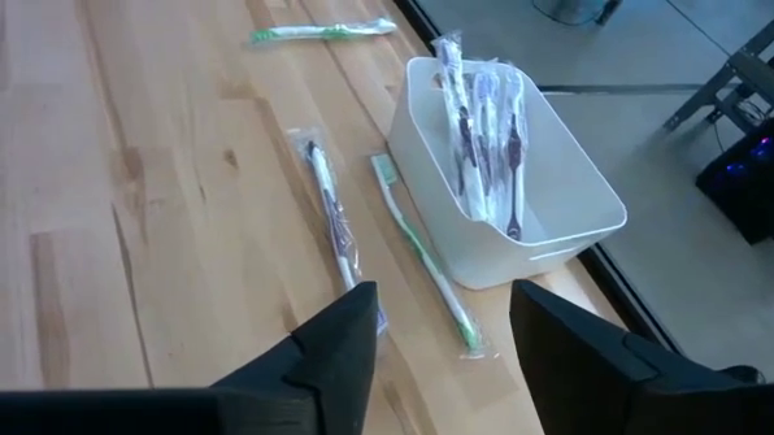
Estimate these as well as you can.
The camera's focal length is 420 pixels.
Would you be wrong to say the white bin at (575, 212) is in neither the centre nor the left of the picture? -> no
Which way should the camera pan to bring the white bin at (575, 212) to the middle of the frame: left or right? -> right
